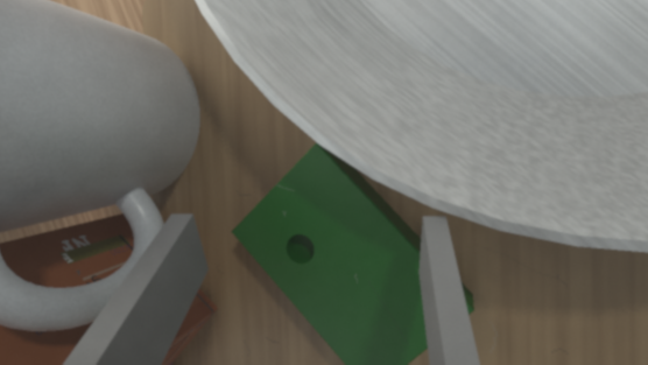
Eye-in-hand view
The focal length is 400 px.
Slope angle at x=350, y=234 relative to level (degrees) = 0
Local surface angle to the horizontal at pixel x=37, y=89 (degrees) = 90
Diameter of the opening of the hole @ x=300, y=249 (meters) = 0.010
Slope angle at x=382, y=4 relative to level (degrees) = 0
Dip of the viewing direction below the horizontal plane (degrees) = 70
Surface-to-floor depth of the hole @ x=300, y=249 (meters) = 0.006
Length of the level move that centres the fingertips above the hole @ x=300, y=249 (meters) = 0.015
